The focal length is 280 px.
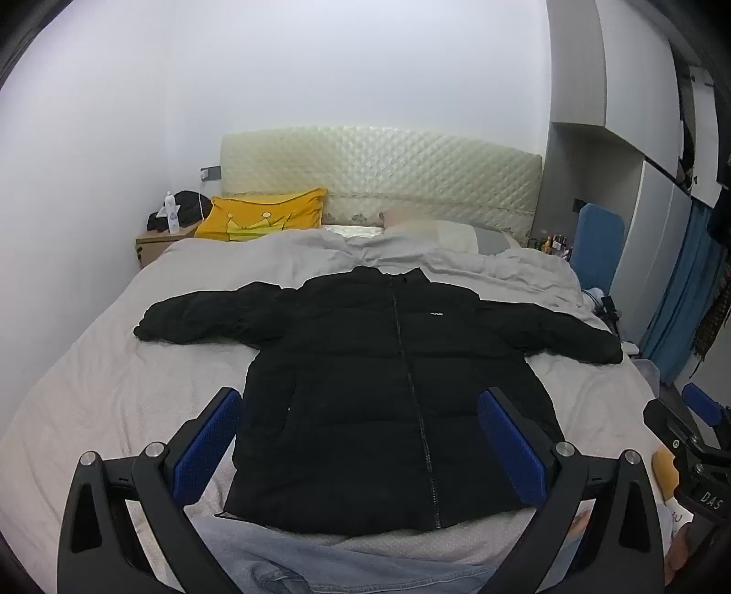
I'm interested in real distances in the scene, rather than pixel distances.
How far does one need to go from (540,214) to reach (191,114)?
83.93 inches

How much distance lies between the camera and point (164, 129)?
1.161m

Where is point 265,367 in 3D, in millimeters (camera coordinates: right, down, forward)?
(-175, 109, 487)

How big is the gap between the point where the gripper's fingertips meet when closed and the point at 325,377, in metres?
0.369

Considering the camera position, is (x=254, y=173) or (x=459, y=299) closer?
(x=459, y=299)

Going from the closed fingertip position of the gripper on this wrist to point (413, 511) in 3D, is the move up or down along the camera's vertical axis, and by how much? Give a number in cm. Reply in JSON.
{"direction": "down", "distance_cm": 21.6}

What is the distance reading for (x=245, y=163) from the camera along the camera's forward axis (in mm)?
1263

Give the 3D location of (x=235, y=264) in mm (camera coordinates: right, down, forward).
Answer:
(-423, -143, 877)

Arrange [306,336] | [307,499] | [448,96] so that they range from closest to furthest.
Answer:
[307,499], [306,336], [448,96]

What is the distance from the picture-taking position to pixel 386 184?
131.1cm

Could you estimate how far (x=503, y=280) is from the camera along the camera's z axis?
2.955 ft

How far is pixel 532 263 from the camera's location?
985mm

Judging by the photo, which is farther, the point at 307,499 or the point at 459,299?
the point at 459,299

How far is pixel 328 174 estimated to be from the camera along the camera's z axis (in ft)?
4.247

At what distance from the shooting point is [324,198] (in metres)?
1.343

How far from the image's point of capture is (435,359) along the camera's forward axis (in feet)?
1.761

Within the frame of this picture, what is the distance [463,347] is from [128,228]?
5.431ft

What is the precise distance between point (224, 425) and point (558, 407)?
0.611 meters

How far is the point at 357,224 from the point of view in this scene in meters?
1.409

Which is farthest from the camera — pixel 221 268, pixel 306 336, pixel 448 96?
pixel 448 96

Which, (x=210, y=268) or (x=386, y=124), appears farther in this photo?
(x=386, y=124)

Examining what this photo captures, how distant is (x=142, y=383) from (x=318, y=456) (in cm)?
43.0

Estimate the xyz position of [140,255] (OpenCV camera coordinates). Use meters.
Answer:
(-1.226, -0.291, 1.203)

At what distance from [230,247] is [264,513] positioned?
95.4cm

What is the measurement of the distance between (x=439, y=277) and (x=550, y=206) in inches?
40.62

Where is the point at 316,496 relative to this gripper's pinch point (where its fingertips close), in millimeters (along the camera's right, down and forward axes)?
(-57, 205, 166)

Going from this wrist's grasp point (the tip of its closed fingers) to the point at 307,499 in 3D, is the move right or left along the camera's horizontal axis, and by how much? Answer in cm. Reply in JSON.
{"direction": "left", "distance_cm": 6.8}
